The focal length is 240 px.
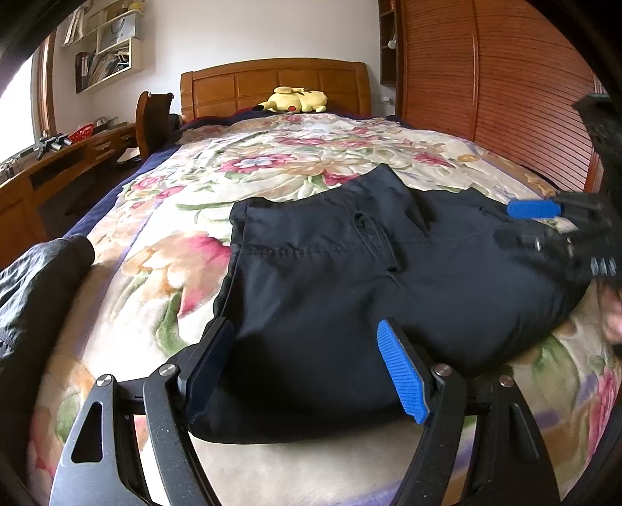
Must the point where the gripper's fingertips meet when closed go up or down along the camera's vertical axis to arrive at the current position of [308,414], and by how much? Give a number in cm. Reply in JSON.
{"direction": "down", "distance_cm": 4.1}

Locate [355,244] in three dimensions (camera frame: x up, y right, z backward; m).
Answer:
(0.015, 0.039, -0.182)

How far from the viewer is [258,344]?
0.411 ft

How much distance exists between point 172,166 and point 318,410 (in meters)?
0.761

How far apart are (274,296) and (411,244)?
114 millimetres

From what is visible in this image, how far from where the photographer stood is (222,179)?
18.18 inches

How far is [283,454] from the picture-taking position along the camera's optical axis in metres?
0.099

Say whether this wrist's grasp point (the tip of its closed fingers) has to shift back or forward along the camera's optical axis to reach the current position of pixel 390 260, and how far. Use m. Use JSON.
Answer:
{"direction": "forward", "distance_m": 0.034}

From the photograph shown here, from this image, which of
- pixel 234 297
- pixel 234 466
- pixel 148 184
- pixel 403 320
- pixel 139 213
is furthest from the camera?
pixel 148 184

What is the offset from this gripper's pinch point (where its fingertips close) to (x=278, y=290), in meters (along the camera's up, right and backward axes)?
(0.018, -0.016, -0.021)

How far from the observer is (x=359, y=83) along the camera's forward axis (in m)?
1.432

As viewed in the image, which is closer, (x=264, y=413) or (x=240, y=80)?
(x=264, y=413)

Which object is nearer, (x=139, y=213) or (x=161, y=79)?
(x=139, y=213)

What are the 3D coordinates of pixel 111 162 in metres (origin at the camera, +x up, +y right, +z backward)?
(0.622, -1.180, -1.024)

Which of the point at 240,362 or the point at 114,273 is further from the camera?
the point at 114,273

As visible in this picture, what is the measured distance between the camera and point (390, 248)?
0.174 metres

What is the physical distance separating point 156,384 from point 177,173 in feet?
2.083

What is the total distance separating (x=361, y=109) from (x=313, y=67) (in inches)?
19.37

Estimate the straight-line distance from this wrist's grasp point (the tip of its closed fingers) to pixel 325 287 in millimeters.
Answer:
33

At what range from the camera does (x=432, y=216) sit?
0.688 ft

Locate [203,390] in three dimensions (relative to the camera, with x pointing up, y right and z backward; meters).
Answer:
(-0.046, -0.037, -0.075)

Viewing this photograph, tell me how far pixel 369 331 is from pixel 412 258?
0.071 metres

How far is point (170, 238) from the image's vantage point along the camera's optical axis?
0.953 feet

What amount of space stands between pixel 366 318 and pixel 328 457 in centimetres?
8.4

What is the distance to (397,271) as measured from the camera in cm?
15.9

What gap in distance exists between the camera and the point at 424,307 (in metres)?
0.137

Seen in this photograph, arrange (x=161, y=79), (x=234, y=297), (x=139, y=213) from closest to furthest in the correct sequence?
1. (x=234, y=297)
2. (x=139, y=213)
3. (x=161, y=79)
